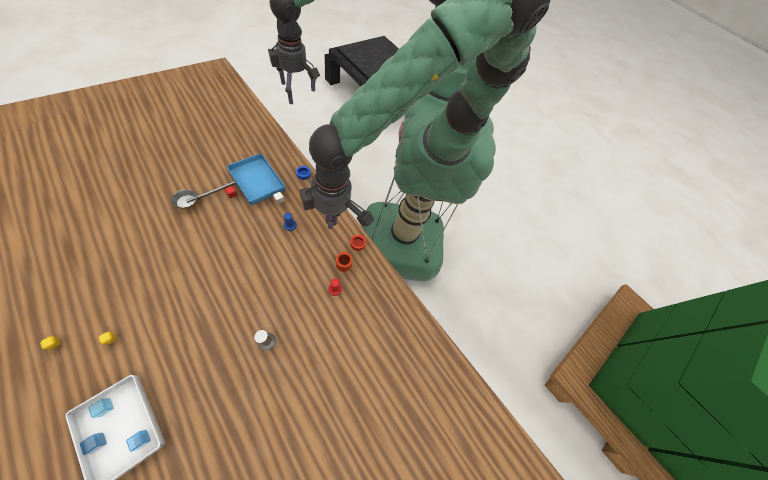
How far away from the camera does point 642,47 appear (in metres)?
4.120

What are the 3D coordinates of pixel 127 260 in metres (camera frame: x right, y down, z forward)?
(-0.737, 0.059, 0.805)

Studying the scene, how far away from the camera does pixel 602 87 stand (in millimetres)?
3352

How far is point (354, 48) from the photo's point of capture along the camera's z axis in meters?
2.358

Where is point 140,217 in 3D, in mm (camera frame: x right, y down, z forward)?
(-757, -70, 872)

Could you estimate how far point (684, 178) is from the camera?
108.31 inches

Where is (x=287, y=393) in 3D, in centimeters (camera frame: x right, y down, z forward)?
(-24.6, 39.2, 71.5)

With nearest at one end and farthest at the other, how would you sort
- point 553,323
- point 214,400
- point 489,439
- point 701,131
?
point 214,400
point 489,439
point 553,323
point 701,131

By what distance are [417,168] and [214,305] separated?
0.762m

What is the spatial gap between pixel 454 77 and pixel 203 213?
0.948 meters

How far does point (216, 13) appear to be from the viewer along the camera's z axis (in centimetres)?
279.1

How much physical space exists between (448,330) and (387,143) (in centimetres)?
152.5

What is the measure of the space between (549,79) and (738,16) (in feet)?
16.760

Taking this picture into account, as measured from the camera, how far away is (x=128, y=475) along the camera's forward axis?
59.9 centimetres

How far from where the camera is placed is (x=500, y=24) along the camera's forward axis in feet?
1.237

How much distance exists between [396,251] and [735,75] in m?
6.307

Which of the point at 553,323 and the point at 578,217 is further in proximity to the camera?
the point at 578,217

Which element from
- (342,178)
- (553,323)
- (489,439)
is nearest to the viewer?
(342,178)

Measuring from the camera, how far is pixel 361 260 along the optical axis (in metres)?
0.924

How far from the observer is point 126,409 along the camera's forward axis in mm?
647

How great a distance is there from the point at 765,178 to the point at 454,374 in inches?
179.45

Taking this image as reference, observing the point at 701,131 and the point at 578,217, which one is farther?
the point at 701,131

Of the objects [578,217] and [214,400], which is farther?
[578,217]
